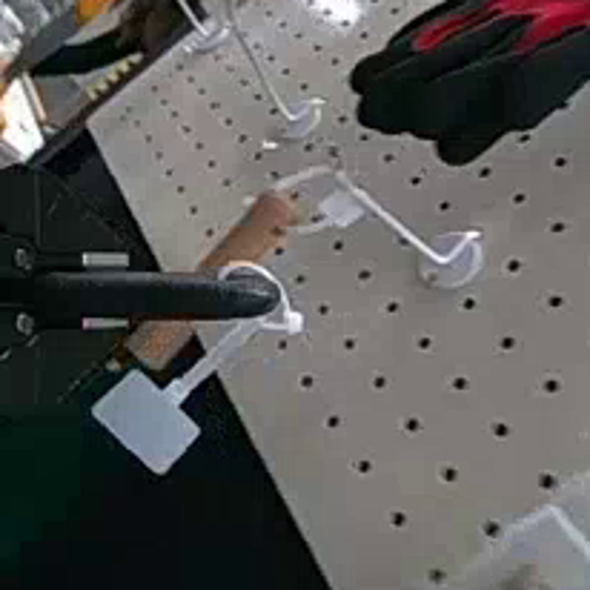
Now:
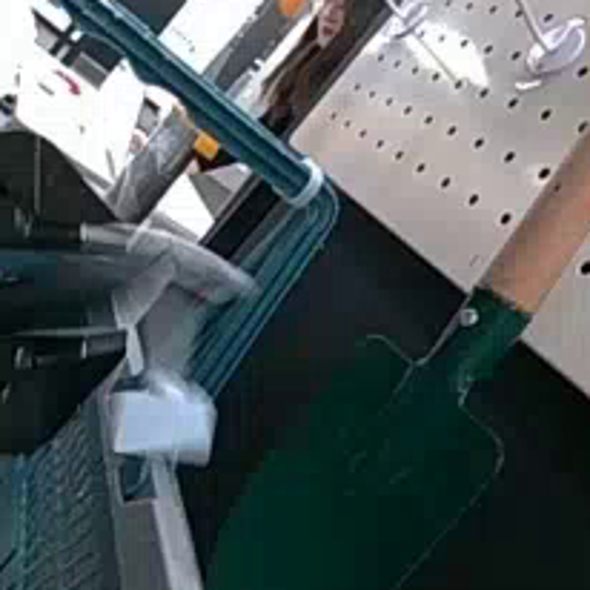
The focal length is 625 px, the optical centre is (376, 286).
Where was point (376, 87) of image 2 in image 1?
[169, 96]
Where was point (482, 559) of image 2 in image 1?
[151, 511]
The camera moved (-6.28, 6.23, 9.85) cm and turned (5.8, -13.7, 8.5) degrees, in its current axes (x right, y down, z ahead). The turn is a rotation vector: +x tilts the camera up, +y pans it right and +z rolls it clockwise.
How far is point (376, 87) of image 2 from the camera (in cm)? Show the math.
Match in image 1: (169, 96)
Lens distortion: small
With the camera's turn undone = (169, 96) rotated by (-5.8, 13.7, -8.5) degrees = (309, 191)
Disparity in y = 191 − 87 = 104 px
Pixels from centre = 191 − 286 = -95 px
Depth = (focal length × move down − pixels from centre × move ahead) / disparity = (625 × 6.23 − (-95) × 9.85) / 104 = (3893.75 − (-935.75)) / 104 = 4829.5 / 104 = 46.4 cm
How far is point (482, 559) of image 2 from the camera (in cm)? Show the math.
Match in image 1: (151, 511)
Lens distortion: small
With the camera's turn undone = (151, 511) rotated by (-5.8, 13.7, -8.5) degrees = (342, 592)
Disparity in x = 342 − 482 = -140 px
Pixels from centre = 342 − 376 = -34 px
Depth = (focal length × move right − pixels from centre × move ahead) / disparity = (625 × (-6.28) − (-34) × 9.85) / (-140) = (-3925 − (-334.9)) / (-140) = -3590.1 / (-140) = 25.6 cm
